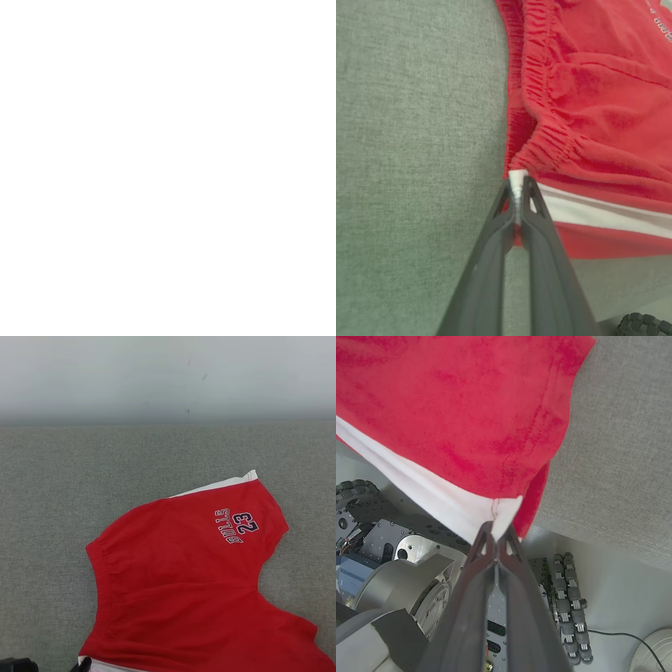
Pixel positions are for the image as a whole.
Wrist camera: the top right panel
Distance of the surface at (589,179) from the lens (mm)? 137 mm
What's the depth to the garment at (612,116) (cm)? 16.3 cm
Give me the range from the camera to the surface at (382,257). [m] 0.103 m
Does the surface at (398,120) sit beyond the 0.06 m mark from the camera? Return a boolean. True
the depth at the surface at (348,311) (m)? 0.094 m
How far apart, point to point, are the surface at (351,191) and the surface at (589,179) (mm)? 126 mm
